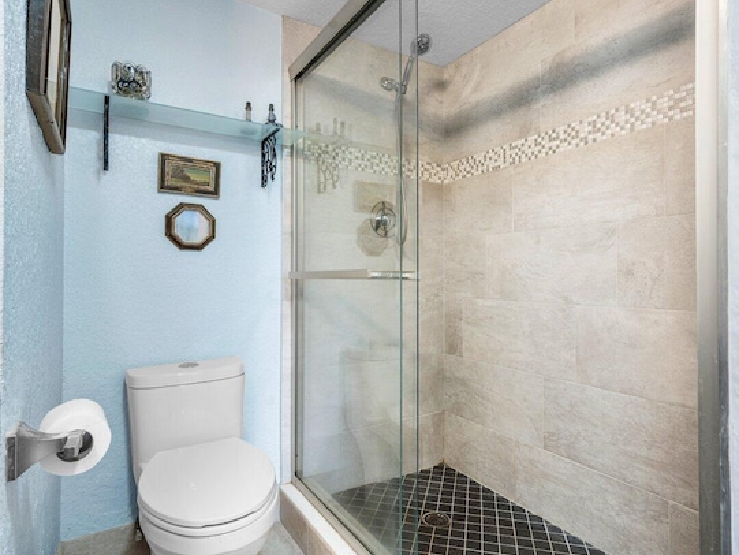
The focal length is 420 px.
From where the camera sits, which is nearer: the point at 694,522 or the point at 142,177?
the point at 694,522

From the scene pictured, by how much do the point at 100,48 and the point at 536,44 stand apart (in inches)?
74.4

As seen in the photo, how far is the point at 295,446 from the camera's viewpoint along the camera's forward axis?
6.66ft

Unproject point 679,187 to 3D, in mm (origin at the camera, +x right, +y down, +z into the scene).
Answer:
(1094, -315, 1467)

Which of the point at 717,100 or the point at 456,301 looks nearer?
the point at 717,100

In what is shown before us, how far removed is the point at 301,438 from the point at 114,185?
1.35 metres

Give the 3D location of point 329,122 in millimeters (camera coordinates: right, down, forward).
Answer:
(-164, -645, 1756)

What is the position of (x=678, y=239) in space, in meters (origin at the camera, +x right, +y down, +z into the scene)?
(1.09, -0.13, 1.47)

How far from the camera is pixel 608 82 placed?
170cm

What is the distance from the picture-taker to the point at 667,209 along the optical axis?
4.95 feet

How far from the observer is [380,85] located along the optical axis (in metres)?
1.44

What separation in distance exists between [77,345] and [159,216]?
579 millimetres

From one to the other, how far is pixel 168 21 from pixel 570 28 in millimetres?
1736

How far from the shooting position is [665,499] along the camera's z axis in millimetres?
1485

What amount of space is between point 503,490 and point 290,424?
1.12 meters

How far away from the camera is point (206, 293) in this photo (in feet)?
6.11

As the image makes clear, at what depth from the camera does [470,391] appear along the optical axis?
2.33 m

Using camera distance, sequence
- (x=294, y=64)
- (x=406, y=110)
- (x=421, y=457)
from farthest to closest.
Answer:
(x=421, y=457) > (x=294, y=64) > (x=406, y=110)

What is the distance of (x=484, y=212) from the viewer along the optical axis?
2278mm

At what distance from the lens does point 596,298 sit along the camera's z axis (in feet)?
5.71

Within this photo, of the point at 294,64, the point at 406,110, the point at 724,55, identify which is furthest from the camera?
the point at 294,64

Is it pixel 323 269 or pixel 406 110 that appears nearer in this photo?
pixel 406 110

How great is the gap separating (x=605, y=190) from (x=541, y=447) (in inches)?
46.3
